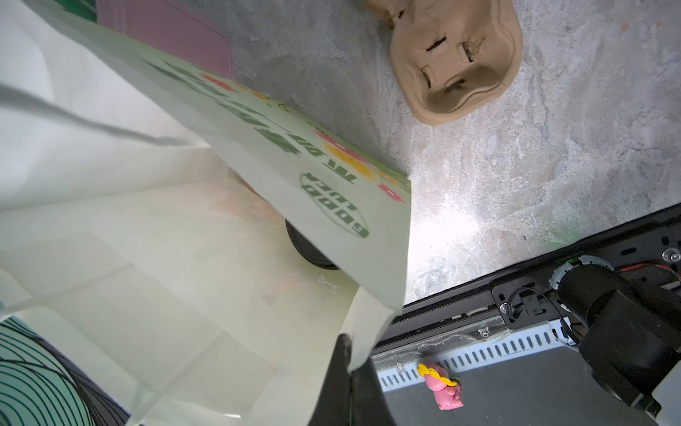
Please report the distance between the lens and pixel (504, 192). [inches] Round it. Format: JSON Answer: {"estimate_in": 12}
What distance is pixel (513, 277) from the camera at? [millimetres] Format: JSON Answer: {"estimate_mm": 323}
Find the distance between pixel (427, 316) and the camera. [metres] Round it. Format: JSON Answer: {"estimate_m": 0.36}
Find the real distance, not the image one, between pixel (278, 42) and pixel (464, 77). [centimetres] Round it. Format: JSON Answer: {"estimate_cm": 23}
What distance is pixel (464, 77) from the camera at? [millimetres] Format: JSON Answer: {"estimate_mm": 259}
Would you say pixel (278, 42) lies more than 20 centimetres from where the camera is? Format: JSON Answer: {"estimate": true}
